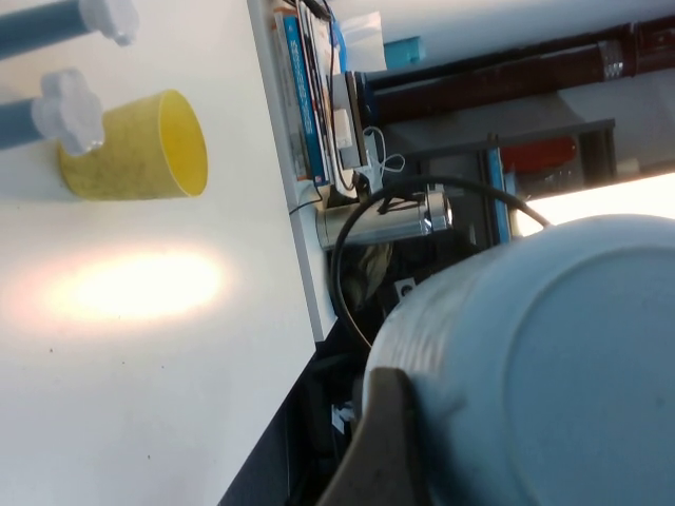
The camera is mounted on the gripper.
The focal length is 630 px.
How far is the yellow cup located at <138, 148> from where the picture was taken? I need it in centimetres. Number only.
43.8
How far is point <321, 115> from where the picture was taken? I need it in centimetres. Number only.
116.4
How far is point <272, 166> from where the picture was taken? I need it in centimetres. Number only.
101.4
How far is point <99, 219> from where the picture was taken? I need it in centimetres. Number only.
49.8
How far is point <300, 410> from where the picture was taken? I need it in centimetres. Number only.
262.4
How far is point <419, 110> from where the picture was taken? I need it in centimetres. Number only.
305.4
